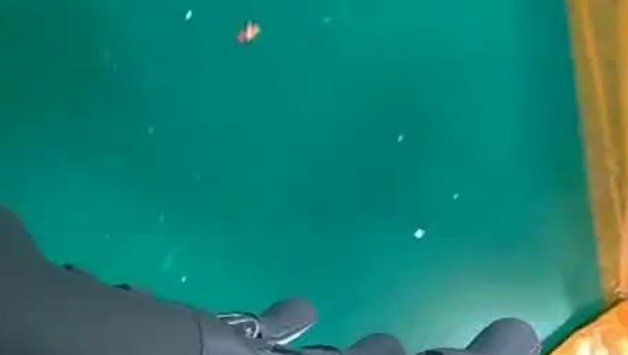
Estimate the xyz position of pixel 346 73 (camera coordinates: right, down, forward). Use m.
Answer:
(0.013, -0.041, 0.236)

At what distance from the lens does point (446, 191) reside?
283 mm

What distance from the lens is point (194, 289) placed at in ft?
0.816

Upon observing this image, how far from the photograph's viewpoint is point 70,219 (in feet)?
0.712

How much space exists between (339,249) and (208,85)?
97 millimetres

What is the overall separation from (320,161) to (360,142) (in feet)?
0.063

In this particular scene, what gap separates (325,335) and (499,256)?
0.106 metres

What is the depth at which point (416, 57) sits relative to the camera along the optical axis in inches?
9.67

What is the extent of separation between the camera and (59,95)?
20.0 cm

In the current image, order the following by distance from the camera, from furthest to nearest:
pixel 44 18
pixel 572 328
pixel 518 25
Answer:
pixel 572 328, pixel 518 25, pixel 44 18

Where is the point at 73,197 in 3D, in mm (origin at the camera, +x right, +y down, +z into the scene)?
(-81, 7, 214)

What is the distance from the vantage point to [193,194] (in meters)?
0.231

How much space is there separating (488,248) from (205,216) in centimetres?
15.6

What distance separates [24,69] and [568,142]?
0.249m

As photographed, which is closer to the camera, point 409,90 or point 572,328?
point 409,90

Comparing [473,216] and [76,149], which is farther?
[473,216]

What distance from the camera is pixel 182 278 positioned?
244 mm

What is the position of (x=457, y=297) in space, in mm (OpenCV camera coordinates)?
(79, 66, 319)

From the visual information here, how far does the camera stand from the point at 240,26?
0.699ft

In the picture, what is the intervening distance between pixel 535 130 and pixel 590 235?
0.099 meters

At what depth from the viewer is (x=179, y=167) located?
225 millimetres

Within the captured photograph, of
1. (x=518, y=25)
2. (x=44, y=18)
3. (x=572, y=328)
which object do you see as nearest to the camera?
(x=44, y=18)

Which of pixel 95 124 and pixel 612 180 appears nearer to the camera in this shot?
pixel 95 124
